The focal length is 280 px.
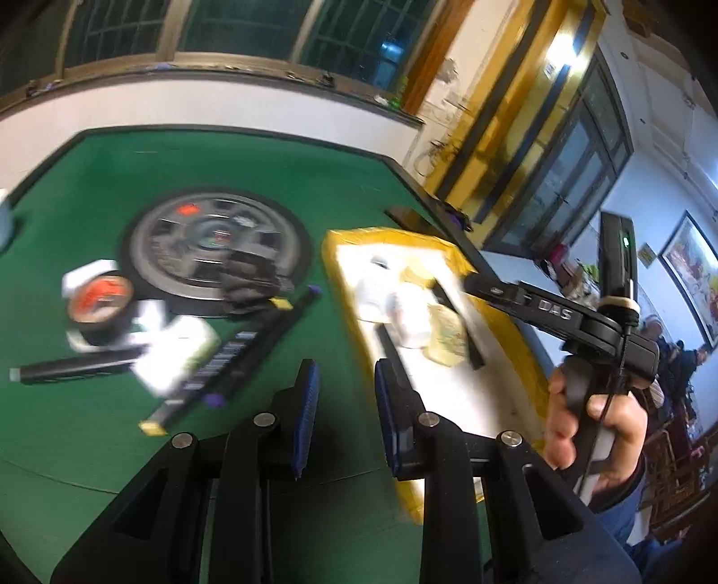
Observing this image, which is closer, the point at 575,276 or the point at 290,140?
the point at 290,140

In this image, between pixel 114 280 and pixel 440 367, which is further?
pixel 440 367

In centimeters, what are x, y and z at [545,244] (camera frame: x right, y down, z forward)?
(264.1, -67.3, 290.1)

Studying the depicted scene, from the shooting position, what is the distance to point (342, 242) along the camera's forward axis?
30.9cm

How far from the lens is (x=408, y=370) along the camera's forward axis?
0.245m

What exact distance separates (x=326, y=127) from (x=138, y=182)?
3.669 ft

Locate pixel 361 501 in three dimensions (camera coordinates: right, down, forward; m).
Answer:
(0.011, 0.144, 0.155)

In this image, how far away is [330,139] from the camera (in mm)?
1236

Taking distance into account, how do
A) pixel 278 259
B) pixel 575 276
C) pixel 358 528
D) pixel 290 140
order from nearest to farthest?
pixel 358 528, pixel 278 259, pixel 290 140, pixel 575 276

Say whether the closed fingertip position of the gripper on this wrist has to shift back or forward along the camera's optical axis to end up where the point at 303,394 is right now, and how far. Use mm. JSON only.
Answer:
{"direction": "back", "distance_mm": 42}

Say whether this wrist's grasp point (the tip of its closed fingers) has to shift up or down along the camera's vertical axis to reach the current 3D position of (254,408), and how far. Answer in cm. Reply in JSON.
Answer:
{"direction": "down", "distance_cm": 4.5}

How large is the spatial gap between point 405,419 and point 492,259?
9.146 feet

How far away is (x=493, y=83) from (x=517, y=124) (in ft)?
0.909

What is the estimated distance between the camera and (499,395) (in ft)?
0.840

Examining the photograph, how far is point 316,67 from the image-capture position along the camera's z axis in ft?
3.343

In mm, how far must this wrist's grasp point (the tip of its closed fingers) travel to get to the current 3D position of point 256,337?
94

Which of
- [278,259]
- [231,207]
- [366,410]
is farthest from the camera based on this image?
[231,207]

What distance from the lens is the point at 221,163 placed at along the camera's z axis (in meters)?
0.403

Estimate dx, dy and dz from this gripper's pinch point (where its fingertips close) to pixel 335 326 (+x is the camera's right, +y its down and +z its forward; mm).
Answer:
(-9, -6, 126)

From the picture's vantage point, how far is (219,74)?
0.800 m

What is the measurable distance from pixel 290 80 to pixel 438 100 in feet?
2.662

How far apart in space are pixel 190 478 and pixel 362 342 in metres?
0.175

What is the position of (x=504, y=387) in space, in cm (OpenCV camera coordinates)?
(18.0, 10.4, 26.5)

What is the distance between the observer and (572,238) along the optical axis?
3071 millimetres

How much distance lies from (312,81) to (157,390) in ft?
4.480

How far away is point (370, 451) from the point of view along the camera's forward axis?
0.185m

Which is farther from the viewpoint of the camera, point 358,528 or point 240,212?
point 240,212
